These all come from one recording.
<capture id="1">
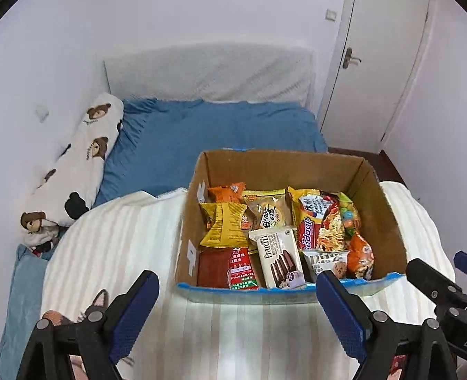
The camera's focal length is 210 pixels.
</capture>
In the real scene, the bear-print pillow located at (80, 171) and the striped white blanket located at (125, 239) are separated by 82cm, point to point.
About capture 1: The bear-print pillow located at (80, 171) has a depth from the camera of 91cm.
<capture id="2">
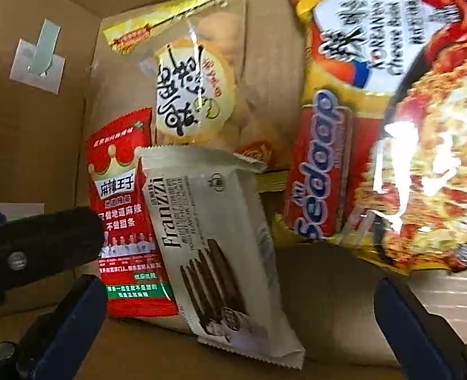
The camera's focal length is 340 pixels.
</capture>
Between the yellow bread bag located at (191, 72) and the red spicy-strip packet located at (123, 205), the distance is 10cm.
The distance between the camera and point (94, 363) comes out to 18cm.
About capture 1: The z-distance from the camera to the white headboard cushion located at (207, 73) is 148cm.
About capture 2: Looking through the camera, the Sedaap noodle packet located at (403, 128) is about 14cm away.
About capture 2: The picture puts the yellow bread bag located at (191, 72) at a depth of 19cm.
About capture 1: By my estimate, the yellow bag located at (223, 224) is 35cm from the camera.
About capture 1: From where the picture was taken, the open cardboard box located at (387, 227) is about 30cm away.
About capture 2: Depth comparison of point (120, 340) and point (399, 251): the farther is point (120, 340).
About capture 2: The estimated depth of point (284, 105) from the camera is 19cm.
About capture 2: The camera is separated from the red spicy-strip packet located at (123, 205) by 22cm.
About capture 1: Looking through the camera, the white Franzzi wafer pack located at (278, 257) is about 32cm away.
